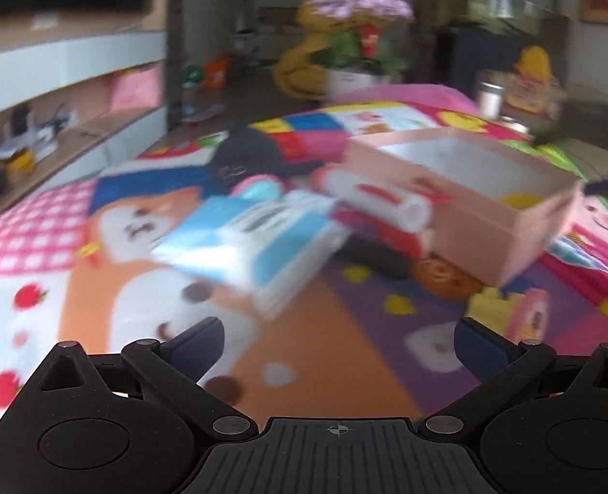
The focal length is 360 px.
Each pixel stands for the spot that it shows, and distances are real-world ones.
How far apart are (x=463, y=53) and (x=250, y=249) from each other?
2.437 metres

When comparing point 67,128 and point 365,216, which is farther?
point 67,128

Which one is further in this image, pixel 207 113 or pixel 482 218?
pixel 207 113

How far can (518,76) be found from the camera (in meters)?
1.743

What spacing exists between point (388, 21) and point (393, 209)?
1.248m

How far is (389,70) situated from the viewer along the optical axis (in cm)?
119.4

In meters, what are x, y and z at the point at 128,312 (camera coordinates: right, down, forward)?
(-0.122, 0.046, 0.227)

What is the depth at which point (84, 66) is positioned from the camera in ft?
4.171

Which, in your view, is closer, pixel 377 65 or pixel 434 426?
pixel 434 426

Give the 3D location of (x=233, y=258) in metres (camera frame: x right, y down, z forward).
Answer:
(-0.046, 0.008, 0.230)

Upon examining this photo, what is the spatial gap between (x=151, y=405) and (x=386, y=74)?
136.1cm

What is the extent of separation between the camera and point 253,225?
0.771 ft

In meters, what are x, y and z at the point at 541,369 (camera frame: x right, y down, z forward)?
(0.059, 0.032, 0.074)

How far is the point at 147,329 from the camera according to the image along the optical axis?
0.711ft

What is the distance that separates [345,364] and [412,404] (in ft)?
0.149

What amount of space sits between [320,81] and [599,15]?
2088mm

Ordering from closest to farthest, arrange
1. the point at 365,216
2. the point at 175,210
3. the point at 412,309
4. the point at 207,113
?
the point at 412,309 → the point at 365,216 → the point at 175,210 → the point at 207,113

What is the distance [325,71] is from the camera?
52.64 inches

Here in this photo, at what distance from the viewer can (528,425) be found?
0.053 m

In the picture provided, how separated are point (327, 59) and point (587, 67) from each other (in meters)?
1.979

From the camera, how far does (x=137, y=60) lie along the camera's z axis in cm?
176.6

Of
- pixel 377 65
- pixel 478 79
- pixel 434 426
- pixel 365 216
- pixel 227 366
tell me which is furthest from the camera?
pixel 478 79

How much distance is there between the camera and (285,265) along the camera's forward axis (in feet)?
0.747
